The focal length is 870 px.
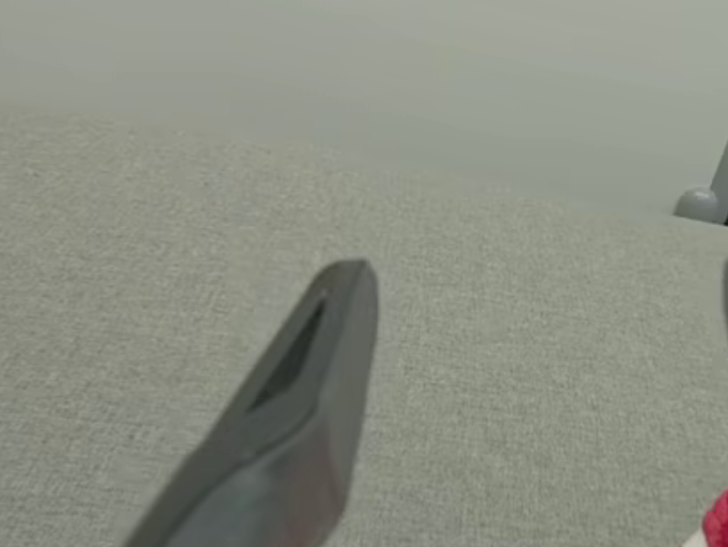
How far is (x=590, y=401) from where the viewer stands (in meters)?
0.325

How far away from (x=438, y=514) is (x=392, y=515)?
14 mm

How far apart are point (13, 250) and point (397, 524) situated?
0.649 ft

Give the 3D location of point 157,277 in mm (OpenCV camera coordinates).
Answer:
(-78, 1, 369)

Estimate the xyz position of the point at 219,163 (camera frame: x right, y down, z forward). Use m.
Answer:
(-0.069, -0.056, 0.462)

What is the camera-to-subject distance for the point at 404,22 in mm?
762

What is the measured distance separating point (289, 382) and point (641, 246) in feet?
1.252

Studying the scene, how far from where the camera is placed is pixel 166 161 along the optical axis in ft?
1.509

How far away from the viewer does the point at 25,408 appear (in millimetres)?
305

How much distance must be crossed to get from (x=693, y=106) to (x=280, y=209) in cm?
48.6

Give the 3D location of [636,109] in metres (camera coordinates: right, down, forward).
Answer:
(0.248, -0.150, 0.766)

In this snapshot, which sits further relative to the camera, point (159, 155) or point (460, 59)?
point (460, 59)

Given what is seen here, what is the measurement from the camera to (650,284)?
1.330 feet

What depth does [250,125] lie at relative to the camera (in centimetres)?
83.6

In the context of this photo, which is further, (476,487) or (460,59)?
(460,59)

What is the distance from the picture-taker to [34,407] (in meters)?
0.307

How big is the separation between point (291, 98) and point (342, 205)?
41.1cm

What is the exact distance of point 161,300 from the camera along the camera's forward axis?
0.357 m

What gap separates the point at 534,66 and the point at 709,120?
0.171m

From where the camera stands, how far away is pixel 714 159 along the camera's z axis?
778mm

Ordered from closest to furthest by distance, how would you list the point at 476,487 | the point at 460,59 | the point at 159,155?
the point at 476,487 → the point at 159,155 → the point at 460,59

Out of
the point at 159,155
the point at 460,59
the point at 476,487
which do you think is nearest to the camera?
the point at 476,487
